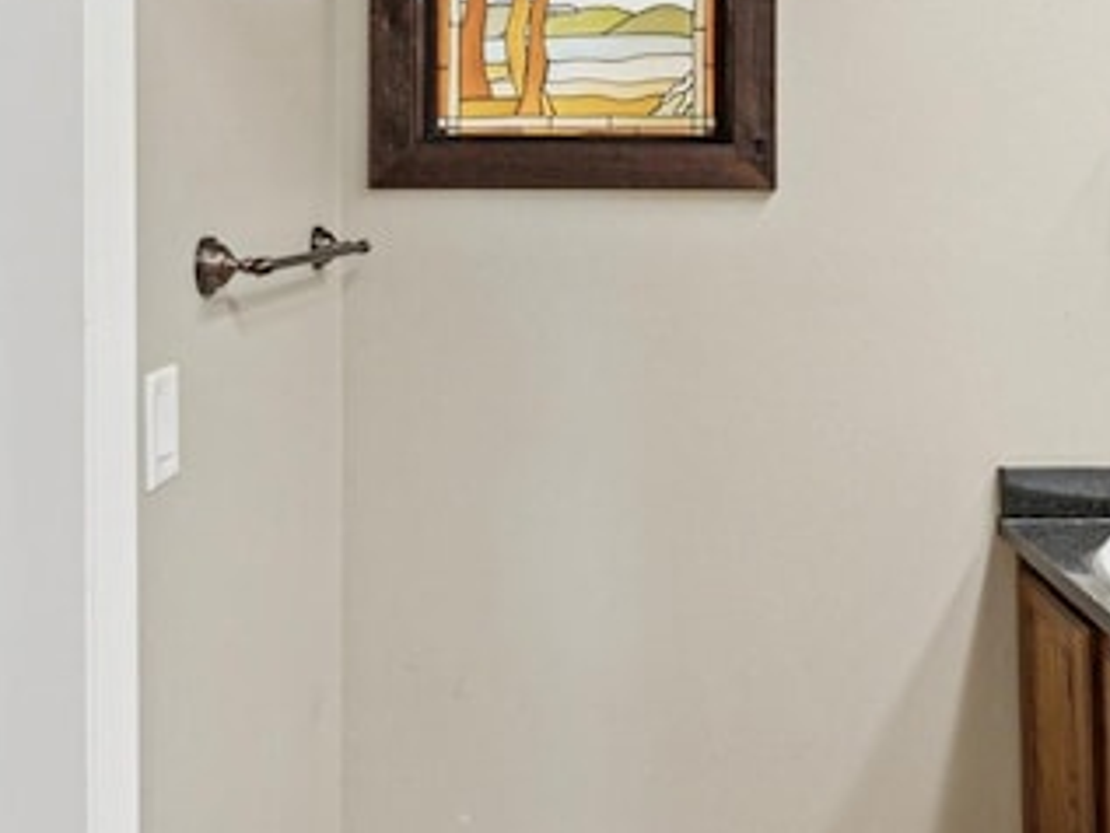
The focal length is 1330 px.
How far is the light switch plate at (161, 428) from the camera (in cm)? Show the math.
Edges: (161, 366), (161, 487)
Actual span ≈ 13.4 cm
Span in the image = 487 - 366 = 121 px
Depth = focal length × actual span / span in the image = 1330 × 13.4 / 121 = 147.3 cm
